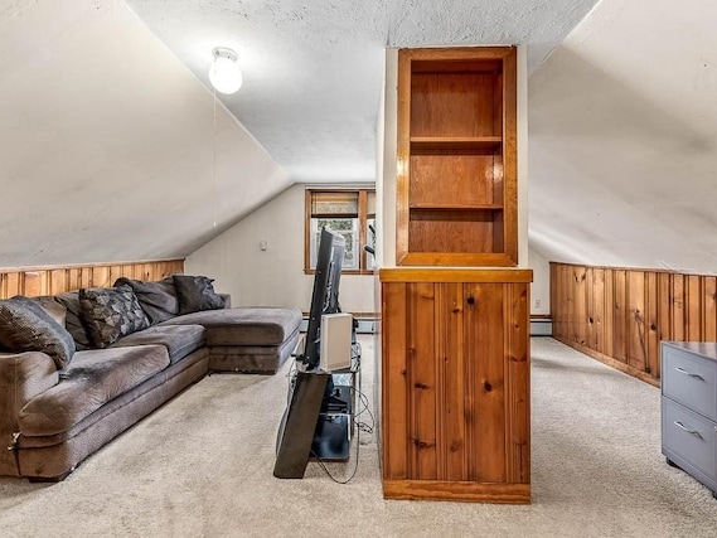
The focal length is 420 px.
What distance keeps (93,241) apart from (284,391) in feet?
6.39

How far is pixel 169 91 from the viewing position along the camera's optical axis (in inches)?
91.8

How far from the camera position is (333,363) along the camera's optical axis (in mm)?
2170

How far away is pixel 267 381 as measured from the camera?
3610 mm

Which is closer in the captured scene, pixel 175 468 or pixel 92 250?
pixel 175 468

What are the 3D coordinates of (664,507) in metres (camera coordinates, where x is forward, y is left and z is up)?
(1.79, -1.27, -0.99)

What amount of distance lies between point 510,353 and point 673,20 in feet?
4.45

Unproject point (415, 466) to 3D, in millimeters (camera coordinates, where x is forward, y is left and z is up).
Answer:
(1897, -252, -884)

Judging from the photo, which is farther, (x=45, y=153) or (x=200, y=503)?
(x=45, y=153)

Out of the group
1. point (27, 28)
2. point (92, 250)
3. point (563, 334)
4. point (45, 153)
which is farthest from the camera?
point (563, 334)

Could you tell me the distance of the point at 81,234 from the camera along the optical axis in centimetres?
315

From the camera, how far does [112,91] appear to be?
6.76 feet

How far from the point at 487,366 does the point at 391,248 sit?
26.8 inches

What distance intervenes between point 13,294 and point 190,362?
51.5 inches

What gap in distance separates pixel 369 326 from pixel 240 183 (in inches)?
98.3

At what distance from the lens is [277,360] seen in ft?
12.6

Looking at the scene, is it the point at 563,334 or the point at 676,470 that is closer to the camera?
the point at 676,470

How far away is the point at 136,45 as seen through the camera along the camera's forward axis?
1.90m

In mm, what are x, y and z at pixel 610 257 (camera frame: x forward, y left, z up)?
(3849, -2264, 101)

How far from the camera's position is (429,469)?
6.22ft

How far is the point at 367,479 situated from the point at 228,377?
81.5 inches

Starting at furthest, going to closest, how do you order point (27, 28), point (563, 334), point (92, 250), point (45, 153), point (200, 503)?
point (563, 334) → point (92, 250) → point (45, 153) → point (200, 503) → point (27, 28)

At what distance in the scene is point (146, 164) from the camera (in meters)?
2.84
